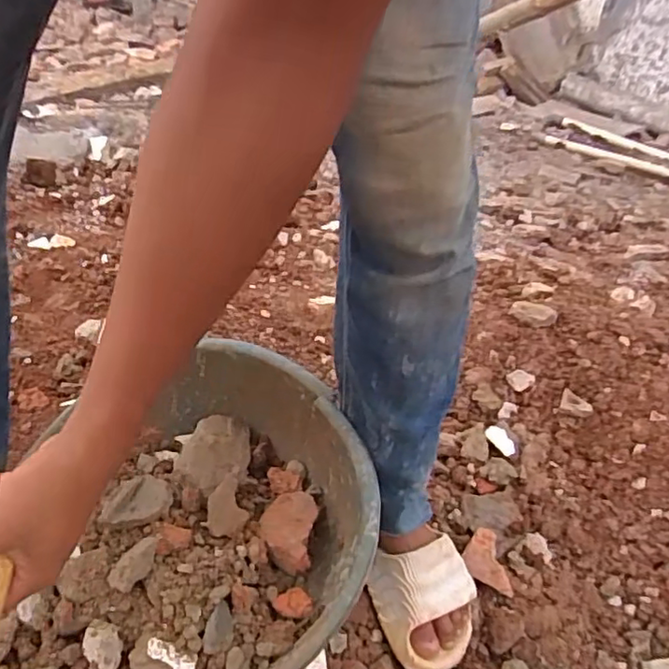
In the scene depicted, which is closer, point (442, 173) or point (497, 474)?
point (442, 173)

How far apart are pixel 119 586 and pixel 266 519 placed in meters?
0.185

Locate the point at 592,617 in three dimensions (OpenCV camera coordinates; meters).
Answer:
(0.349, 0.386, 0.813)

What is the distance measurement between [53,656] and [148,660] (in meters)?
0.112

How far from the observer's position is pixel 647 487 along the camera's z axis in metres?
1.005

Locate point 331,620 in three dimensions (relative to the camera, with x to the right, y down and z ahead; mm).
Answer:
(-2, 297, 589)

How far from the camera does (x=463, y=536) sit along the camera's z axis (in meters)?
0.836

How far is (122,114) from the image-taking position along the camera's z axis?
1837mm

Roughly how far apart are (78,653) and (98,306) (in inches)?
27.70

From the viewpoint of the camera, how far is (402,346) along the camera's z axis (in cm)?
59.7

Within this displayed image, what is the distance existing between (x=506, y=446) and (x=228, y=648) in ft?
1.863

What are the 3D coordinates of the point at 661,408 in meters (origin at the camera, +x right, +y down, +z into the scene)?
(0.549, 0.137, 1.099)

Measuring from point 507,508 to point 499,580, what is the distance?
0.125m

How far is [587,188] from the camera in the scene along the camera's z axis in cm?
212.9

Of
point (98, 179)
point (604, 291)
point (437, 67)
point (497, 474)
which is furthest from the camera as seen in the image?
point (98, 179)

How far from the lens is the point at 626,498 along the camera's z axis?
98.6 centimetres

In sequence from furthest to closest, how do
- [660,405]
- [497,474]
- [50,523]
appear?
[660,405], [497,474], [50,523]

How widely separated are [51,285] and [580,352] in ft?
3.300

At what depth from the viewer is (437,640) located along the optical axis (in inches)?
26.93

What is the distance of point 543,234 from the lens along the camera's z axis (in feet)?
6.090

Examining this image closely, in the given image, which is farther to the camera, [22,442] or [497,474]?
[497,474]

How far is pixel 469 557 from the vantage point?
0.798 m

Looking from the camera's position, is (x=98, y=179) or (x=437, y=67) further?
(x=98, y=179)
